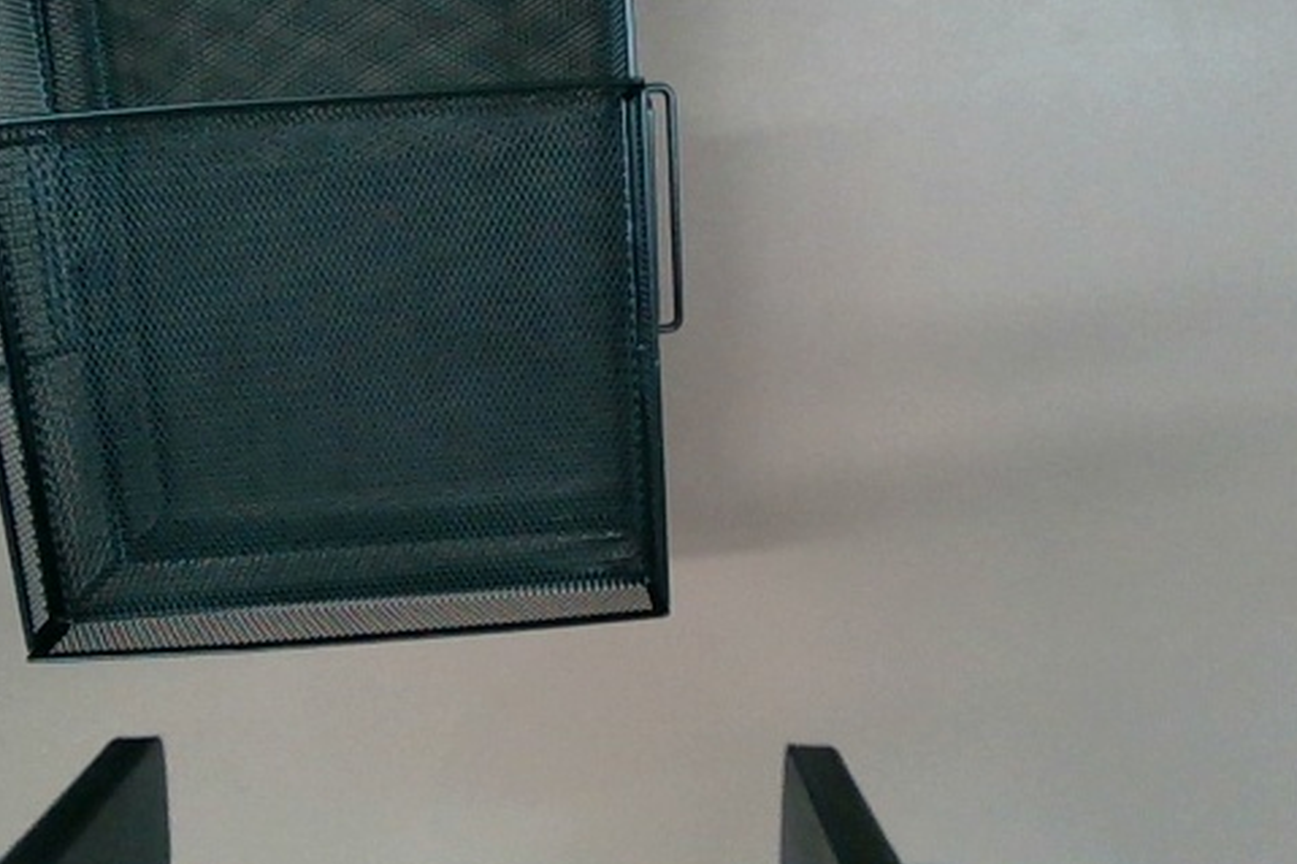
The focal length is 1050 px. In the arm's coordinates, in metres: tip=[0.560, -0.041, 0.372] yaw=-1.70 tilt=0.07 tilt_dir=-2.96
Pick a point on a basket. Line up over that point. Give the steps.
Basket: at (296, 180)
Where the gripper would land: (509, 378)
Offset right in the image ~ -0.100 m
Offset up in the image ~ 0.098 m
Image right, in the arm's axes = (cos(yaw), sin(yaw)) = (cos(-1.70), sin(-1.70)) = (-0.129, -0.992)
Image up, in the arm's axes = (-sin(yaw), cos(yaw)) = (0.992, -0.129)
Move = offset right * image right + offset up * image up = -0.100 * (-0.129, -0.992) + 0.098 * (0.992, -0.129) = (0.110, 0.087) m
Target = tip + move = (0.560, -0.041) + (0.110, 0.087) = (0.670, 0.046) m
Length of the move = sqrt(0.110**2 + 0.087**2) = 0.140 m
Already lined up (within 0.02 m)? 0.140 >= 0.02, so no
